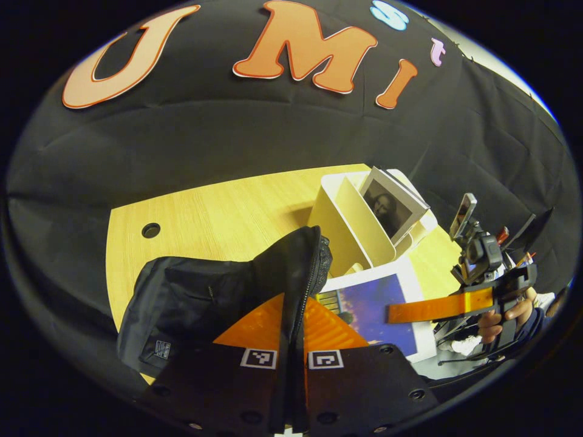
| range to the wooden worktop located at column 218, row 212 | 539 mm |
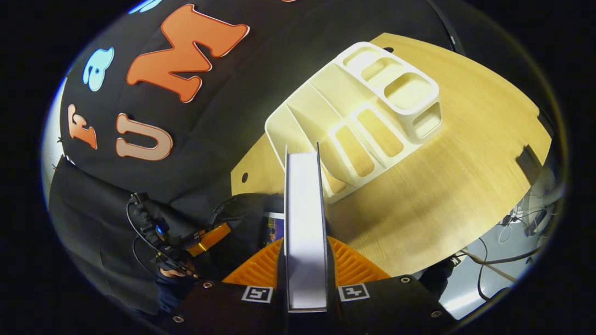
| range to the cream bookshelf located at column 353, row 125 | 458 mm |
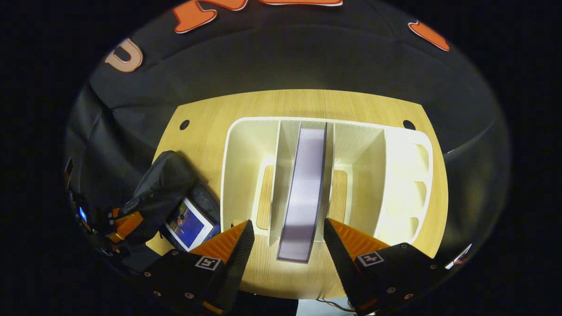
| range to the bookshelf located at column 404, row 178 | 170 mm |
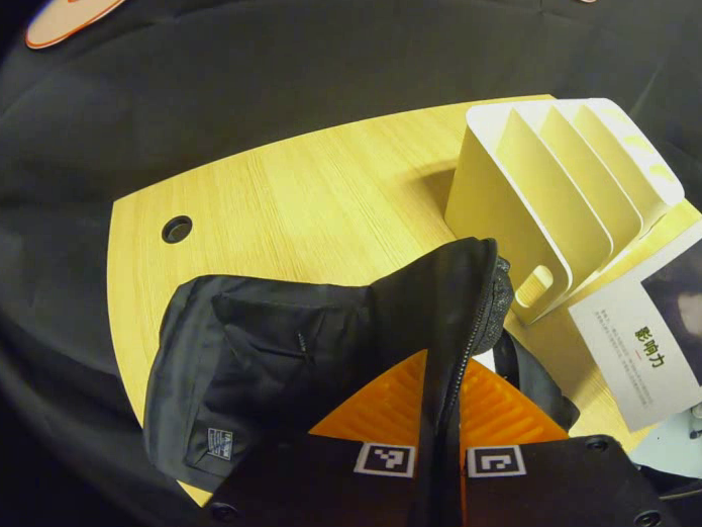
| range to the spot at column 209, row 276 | 361 mm |
